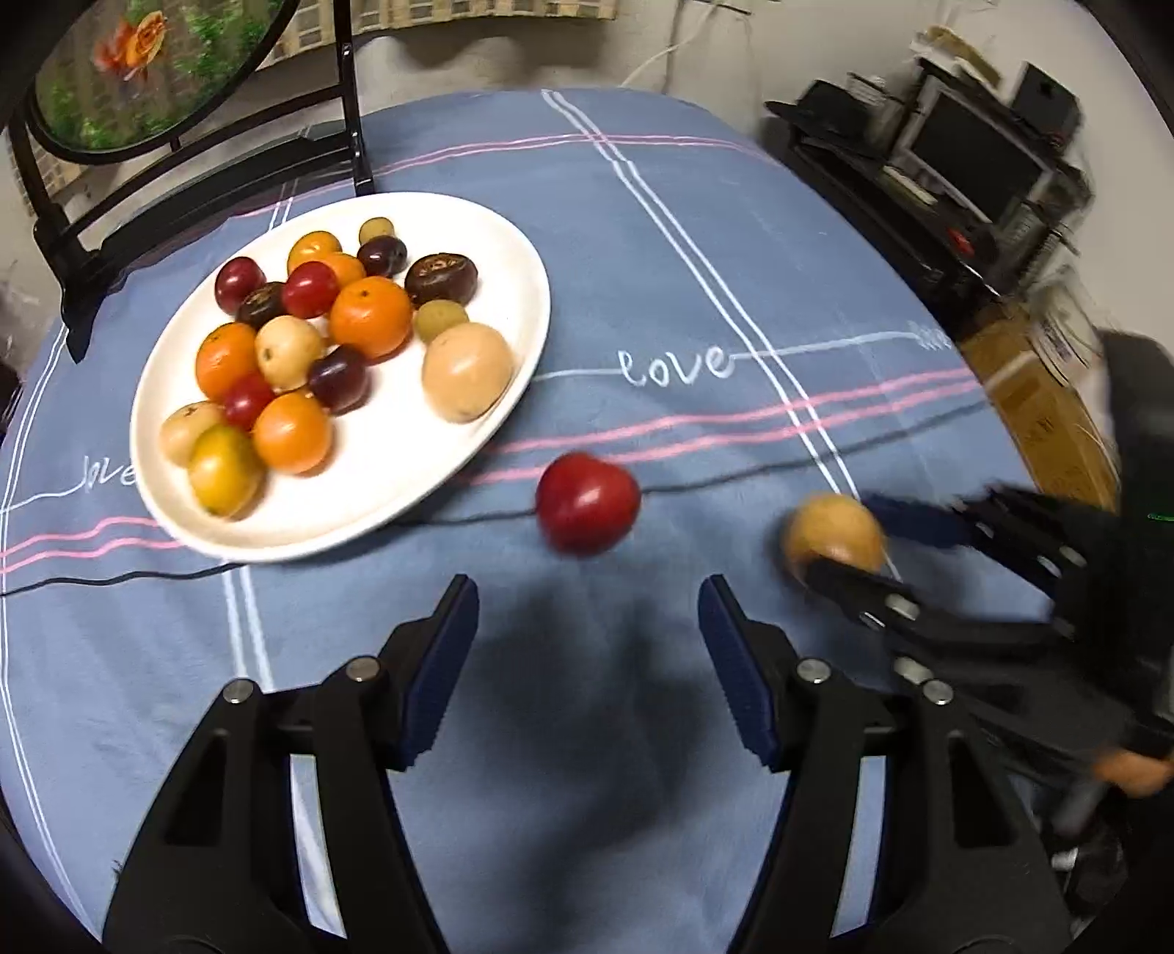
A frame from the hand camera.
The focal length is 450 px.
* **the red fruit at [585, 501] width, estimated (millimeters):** 39
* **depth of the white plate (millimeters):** 193
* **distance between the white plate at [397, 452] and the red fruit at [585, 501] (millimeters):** 93
